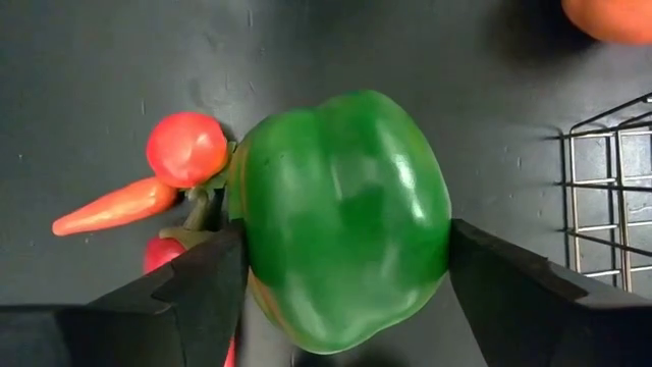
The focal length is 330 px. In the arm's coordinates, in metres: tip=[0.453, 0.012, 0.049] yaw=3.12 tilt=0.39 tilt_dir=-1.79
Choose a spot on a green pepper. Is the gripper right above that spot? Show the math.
Green pepper: pixel (341, 213)
Where the gripper would land: (356, 237)
Gap right in the picture ≈ -0.007 m
Gap up in the picture ≈ 0.009 m
Picture right, in the arm's axes = (cos(yaw), sin(yaw)) = (cos(3.12), sin(3.12)) = (-1.000, 0.022)
Picture up, in the arm's axes = (-sin(yaw), cos(yaw)) = (-0.022, -1.000)
Move = gap right * picture right + gap up * picture up = -0.007 * (-1.000, 0.022) + 0.009 * (-0.022, -1.000) = (0.007, -0.009) m
Target = tip + move = (0.453, 0.012) + (0.007, -0.009) = (0.460, 0.003) m
Distance to move = sqrt(0.007^2 + (-0.009)^2) = 0.011 m
Lined up (within 0.02 m)? 0.011 < 0.02, so yes
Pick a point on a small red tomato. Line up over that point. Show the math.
Small red tomato: pixel (186, 148)
Where the gripper would land: (356, 237)
Gap right in the picture ≈ -0.062 m
Gap up in the picture ≈ 0.032 m
Picture right, in the arm's axes = (cos(yaw), sin(yaw)) = (cos(3.12), sin(3.12)) = (-1.000, 0.022)
Picture up, in the arm's axes = (-sin(yaw), cos(yaw)) = (-0.022, -1.000)
Move = gap right * picture right + gap up * picture up = -0.062 * (-1.000, 0.022) + 0.032 * (-0.022, -1.000) = (0.061, -0.033) m
Target = tip + move = (0.453, 0.012) + (0.061, -0.033) = (0.514, -0.021) m
Distance to move = sqrt(0.061^2 + (-0.033)^2) = 0.069 m
Lined up already (within 0.02 m)? 0.069 >= 0.02, so no
